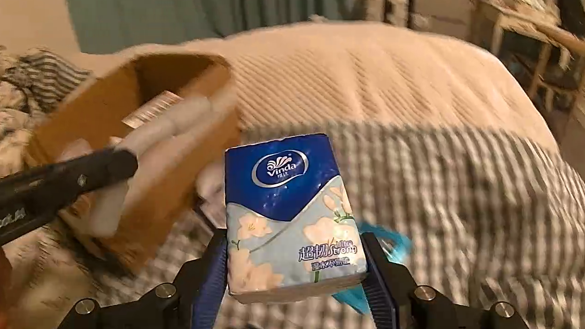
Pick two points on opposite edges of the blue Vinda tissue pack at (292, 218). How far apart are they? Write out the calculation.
Real span ≈ 5.0 cm
Edge pixels: (226, 229), (351, 209)
Span in the image = √((351 − 226)² + (229 − 209)²) = 127 px
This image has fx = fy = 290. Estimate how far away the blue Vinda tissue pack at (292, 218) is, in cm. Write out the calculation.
Distance from the camera = focal length × real span ÷ span in the image = 290 × 5.0 ÷ 127 = 11.4 cm
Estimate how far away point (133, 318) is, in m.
0.064
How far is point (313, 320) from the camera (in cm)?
25.9
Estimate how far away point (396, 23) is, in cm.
164.6
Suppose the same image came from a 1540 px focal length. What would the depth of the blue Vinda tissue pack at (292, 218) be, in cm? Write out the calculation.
Distance from the camera = focal length × real span ÷ span in the image = 1540 × 5.0 ÷ 127 = 60.6 cm
